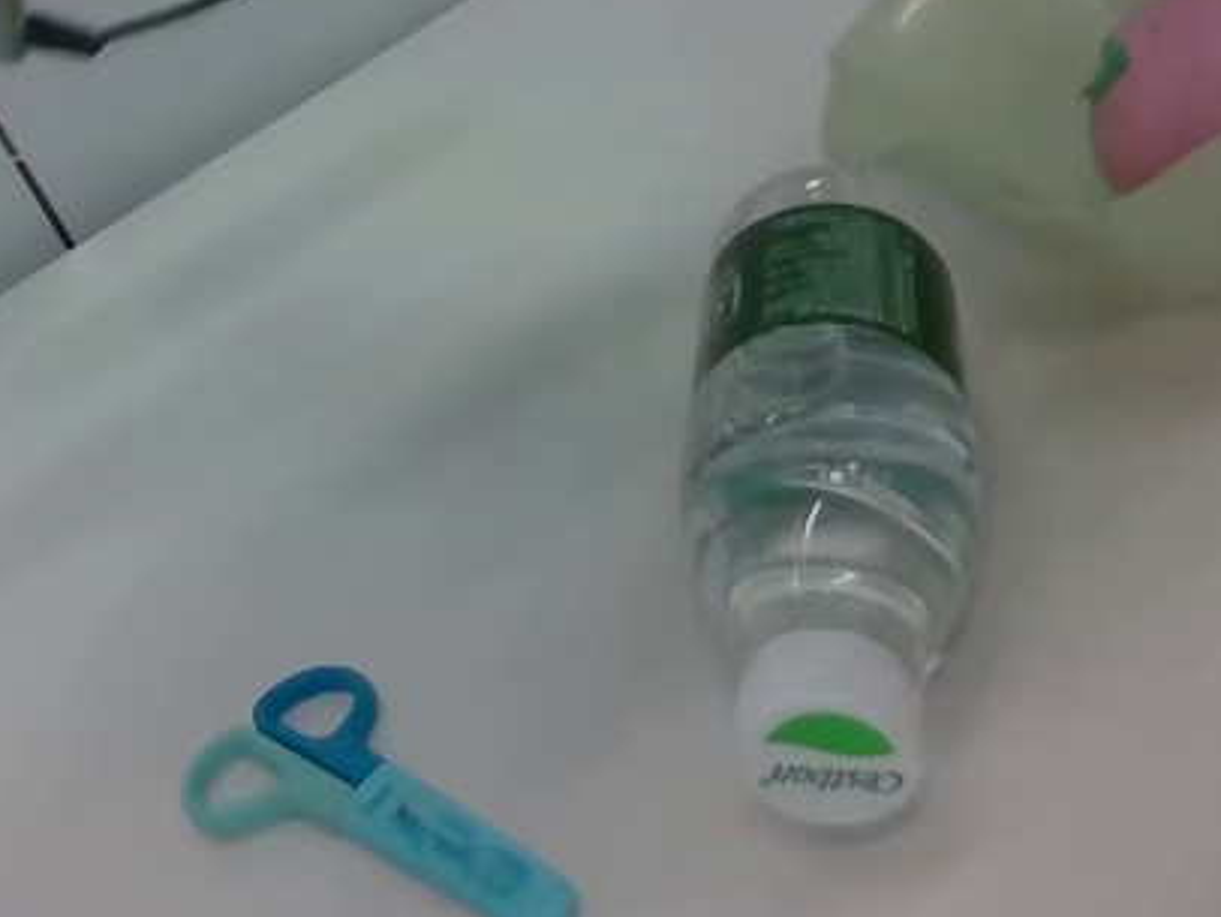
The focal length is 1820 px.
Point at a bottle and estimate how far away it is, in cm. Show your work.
Location: (828, 497)
Endpoints: (684, 497), (981, 497)
Span in pixels = 981 - 684 = 297 px
True span ~ 5.7 cm
Distance from the camera = focal length * true span / span in pixels = 1820 * 5.7 / 297 = 34.9 cm
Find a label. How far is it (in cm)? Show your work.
Location: (810, 263)
Endpoints: (706, 289), (950, 295)
Span in pixels = sqrt((950 - 706)**2 + (295 - 289)**2) = 244 px
True span ~ 5.3 cm
Distance from the camera = focal length * true span / span in pixels = 1820 * 5.3 / 244 = 39.5 cm
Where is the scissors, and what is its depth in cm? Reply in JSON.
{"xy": [335, 783], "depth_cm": 41.1}
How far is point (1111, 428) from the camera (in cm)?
40.6
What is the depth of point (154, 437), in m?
0.63
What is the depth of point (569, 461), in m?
0.50
